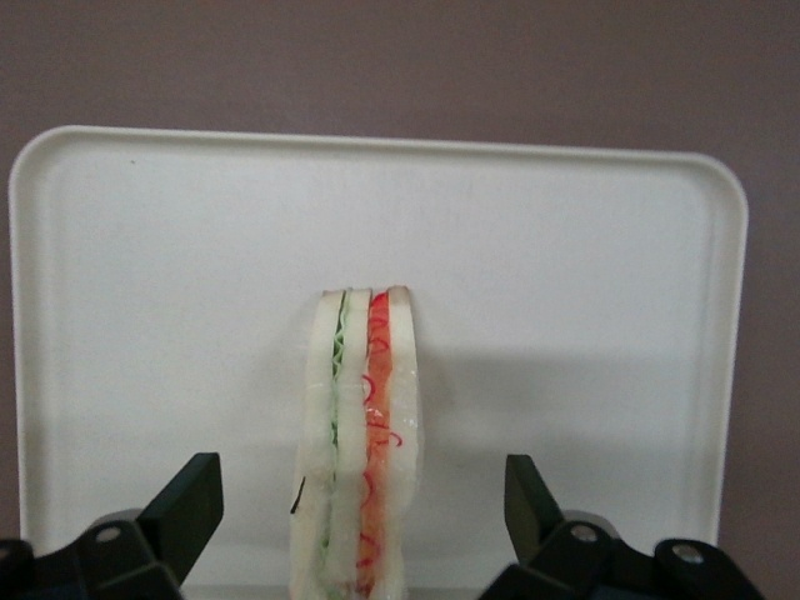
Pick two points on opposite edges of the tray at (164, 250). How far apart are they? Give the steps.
True size: about 38.4 cm
Edges: (17, 358), (730, 388)
Apparent size = sqrt((730 - 17)^2 + (388 - 358)^2) = 714 px
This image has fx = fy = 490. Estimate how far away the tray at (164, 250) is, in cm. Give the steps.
Depth = focal length * true size / apparent size = 490 * 38.4 / 714 = 26.4 cm
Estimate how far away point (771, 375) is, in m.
0.27
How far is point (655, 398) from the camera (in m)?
0.27
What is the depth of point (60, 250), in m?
0.25
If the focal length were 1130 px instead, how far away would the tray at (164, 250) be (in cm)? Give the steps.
Depth = focal length * true size / apparent size = 1130 * 38.4 / 714 = 60.8 cm
